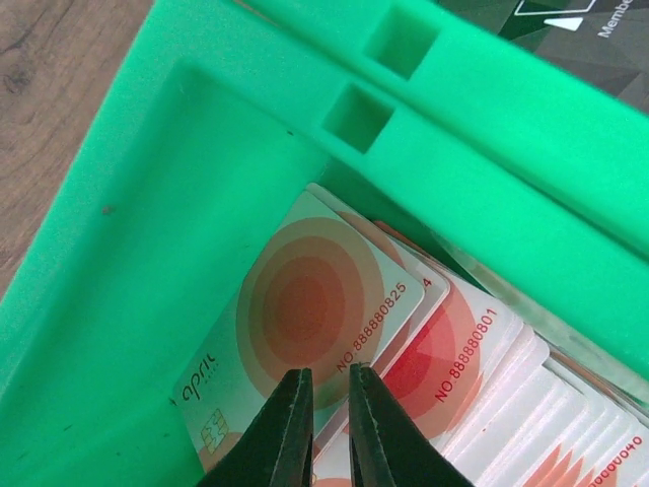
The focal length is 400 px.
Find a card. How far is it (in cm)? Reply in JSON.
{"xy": [322, 299], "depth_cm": 10.5}
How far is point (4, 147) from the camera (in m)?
0.165
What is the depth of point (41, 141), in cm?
16.0
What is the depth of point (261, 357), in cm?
10.8
